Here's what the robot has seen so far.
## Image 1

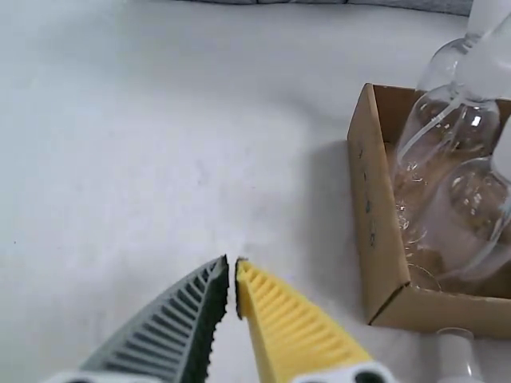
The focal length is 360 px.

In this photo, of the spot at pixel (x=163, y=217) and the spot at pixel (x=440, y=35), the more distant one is the spot at pixel (x=440, y=35).
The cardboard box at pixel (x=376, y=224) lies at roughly 228 millimetres from the camera.
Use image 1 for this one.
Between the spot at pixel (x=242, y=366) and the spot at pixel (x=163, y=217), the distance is 110 millimetres.
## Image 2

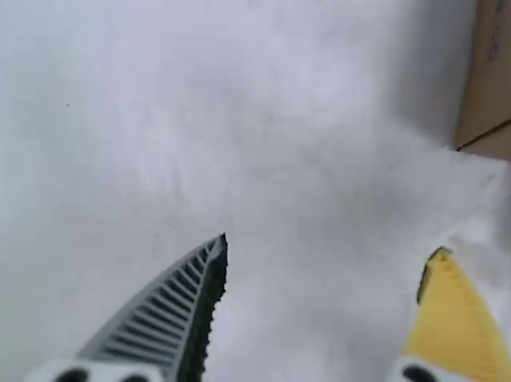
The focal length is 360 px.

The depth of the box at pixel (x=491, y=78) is 158 millimetres.
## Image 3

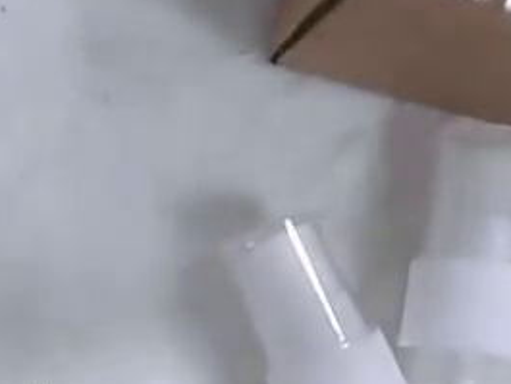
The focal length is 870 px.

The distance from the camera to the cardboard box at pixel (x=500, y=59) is 154 millimetres.
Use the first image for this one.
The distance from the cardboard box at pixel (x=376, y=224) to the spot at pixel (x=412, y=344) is 73 millimetres.
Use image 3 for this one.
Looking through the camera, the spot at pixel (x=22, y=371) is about 160 millimetres away.
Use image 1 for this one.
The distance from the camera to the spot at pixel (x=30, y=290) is 214 millimetres.
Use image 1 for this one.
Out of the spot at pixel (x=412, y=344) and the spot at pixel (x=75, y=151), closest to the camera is the spot at pixel (x=412, y=344).
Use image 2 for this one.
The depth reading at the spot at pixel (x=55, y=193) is 205 millimetres.
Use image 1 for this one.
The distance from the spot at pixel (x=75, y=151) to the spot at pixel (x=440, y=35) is 428 millimetres.
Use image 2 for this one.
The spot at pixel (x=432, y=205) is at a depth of 183 millimetres.
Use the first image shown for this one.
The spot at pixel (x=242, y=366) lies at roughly 197 millimetres from the camera.
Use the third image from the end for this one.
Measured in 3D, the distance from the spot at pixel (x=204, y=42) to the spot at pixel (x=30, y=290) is 297 millimetres.
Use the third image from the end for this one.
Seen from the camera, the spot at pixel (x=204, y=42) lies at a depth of 396 millimetres.
